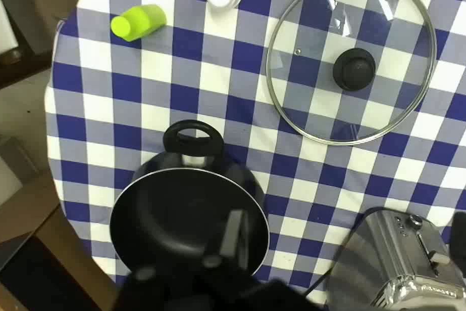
How far from the camera would you say the toaster is? (Unit: cm)
Around 56.0 centimetres.
I'm curious how wide the round knob at column 354, row 66 is. (Unit: cm)
Looks like 5.8 centimetres.
How much distance separates the camera from the round knob at column 354, row 66? (Unit: cm)
Close to 51.6 centimetres.
Distance, the round knob at column 354, row 66 to the toaster at column 395, row 273? (Unit: cm)
Close to 31.0 centimetres.
